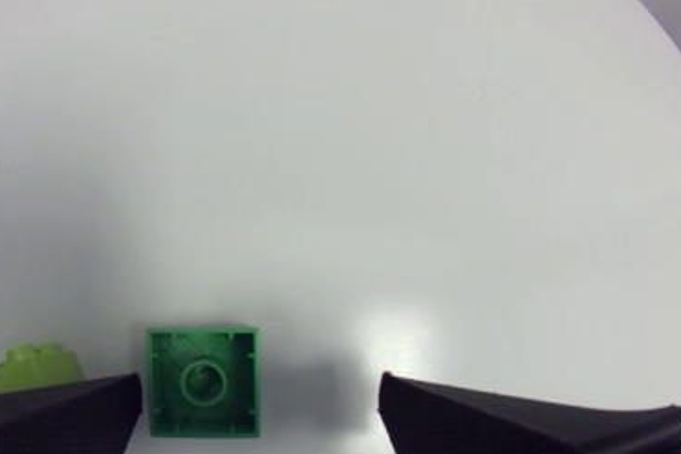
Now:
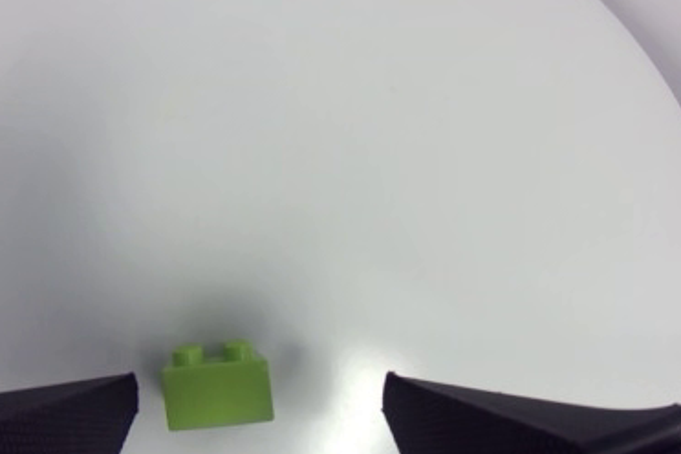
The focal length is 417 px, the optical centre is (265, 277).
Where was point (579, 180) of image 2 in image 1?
[437, 44]
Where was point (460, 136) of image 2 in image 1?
[245, 51]
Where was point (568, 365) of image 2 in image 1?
[488, 270]
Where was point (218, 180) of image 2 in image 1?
[0, 198]
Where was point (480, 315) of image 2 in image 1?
[319, 242]
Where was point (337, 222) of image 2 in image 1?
[110, 195]
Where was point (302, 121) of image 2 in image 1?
[64, 111]
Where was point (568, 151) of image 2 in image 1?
[412, 17]
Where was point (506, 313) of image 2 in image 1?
[360, 230]
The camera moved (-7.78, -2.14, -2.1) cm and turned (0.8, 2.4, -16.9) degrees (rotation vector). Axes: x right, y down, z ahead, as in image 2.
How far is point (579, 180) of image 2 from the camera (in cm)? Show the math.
In image 1: (437, 44)
Lens distortion: too large to triangulate
Estimated depth: about 17.8 cm
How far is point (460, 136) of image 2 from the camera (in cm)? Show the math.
In image 1: (245, 51)
Lens distortion: too large to triangulate
Estimated depth: about 16.9 cm
